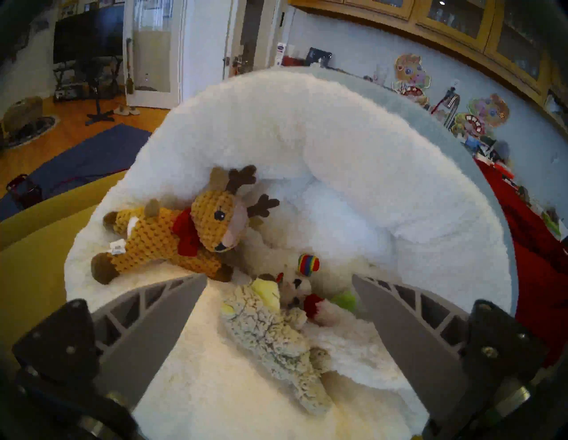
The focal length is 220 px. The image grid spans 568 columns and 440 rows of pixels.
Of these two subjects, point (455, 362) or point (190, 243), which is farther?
point (190, 243)

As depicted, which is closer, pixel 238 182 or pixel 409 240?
pixel 409 240

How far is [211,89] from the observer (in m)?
0.196

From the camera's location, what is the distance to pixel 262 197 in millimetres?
278

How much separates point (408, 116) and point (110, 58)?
4.294m

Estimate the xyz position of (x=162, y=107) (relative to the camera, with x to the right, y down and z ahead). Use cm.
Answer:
(-168.3, -158.1, 285.4)

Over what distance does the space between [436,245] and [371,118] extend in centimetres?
11.4

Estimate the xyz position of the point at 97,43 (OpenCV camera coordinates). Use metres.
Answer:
(-2.647, -2.534, 2.274)

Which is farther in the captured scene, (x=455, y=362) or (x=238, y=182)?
(x=238, y=182)

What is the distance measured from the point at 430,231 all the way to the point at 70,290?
0.350m

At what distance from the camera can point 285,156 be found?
0.215 meters

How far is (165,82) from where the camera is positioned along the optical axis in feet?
8.826

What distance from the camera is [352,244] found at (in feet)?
1.025

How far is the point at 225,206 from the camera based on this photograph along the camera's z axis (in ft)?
0.767

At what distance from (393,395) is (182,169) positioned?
0.355 meters

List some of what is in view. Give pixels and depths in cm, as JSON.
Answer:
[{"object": "small white-and-rainbow toy", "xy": [306, 264], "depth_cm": 30.8}, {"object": "shaggy grey-beige toy", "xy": [270, 335], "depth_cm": 18.0}, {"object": "brown knitted reindeer", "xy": [172, 239], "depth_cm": 22.3}]

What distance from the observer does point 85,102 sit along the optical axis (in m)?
2.713

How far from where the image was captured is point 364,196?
0.187 metres
